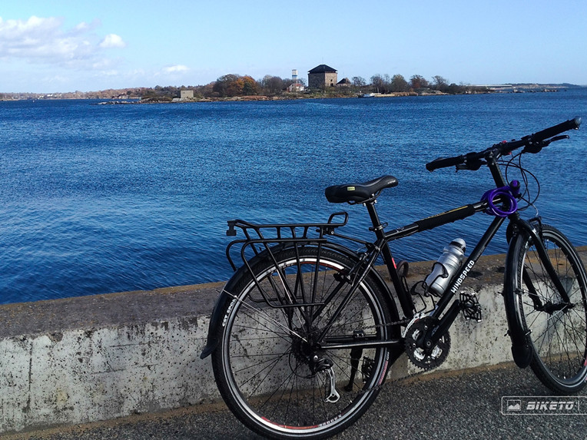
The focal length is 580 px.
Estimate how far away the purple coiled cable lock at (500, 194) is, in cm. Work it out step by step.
Opposite edges: (480, 200), (516, 199)
Real span ≈ 22.4 cm
Span in pixels = √((516 − 480)² + (200 − 199)²) = 36 px
Depth = focal length × real span ÷ span in pixels = 580 × 22.4 ÷ 36 = 360.9 cm
